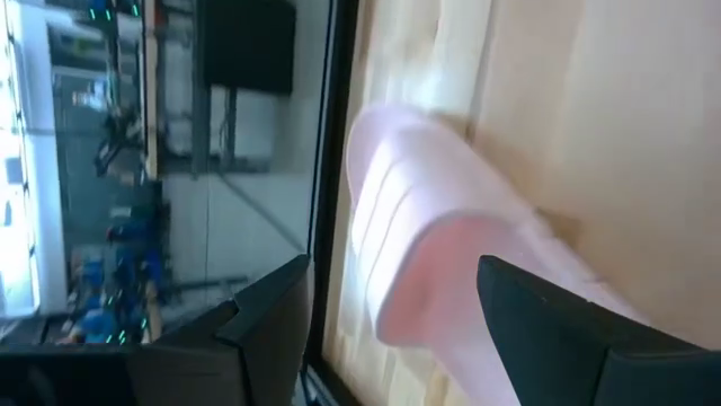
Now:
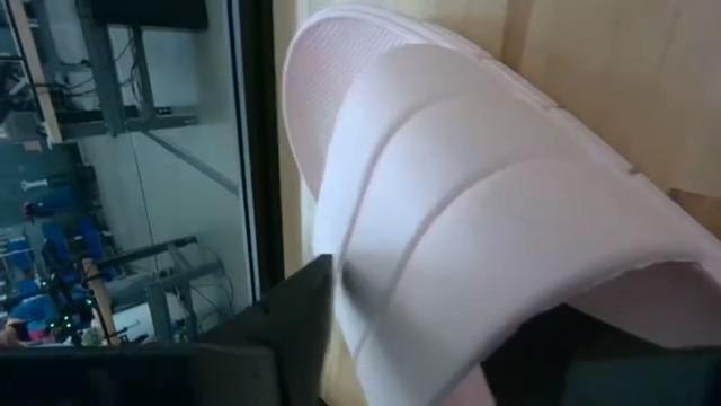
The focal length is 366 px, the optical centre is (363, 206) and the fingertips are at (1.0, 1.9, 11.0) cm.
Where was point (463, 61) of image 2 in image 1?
[440, 135]
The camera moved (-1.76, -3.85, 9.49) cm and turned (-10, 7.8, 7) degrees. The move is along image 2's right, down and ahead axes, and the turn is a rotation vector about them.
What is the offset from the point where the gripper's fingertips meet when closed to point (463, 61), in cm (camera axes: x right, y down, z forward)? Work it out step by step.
In image 1: (440, 135)
Lens distortion: small
Without the rotation = (440, 135) rotated by (10, -7.8, -7) degrees = (378, 61)
Disparity in x = 378 − 463 = -85 px
Pixels from centre = 378 − 363 = 15 px
Depth = (focal length × move right − pixels from centre × move ahead) / disparity = (366 × (-1.76) − 15 × 9.49) / (-85) = (-644.16 − 142.35) / (-85) = -786.51 / (-85) = 9.3 cm
Right of the camera = (x − centre x) × depth / focal length = (463 − 363) × 9.3 / 366 = 2.5 cm
Down from the camera = (y − centre y) × depth / focal length = (61 − 206) × 9.3 / 366 = -3.7 cm
Offset = (right, down, depth) − fingertips = (2.5, -3.7, 9.3) − (1.0, 1.9, 11.0) = (1.5, -5.6, -1.7) cm
Between the fingers? no
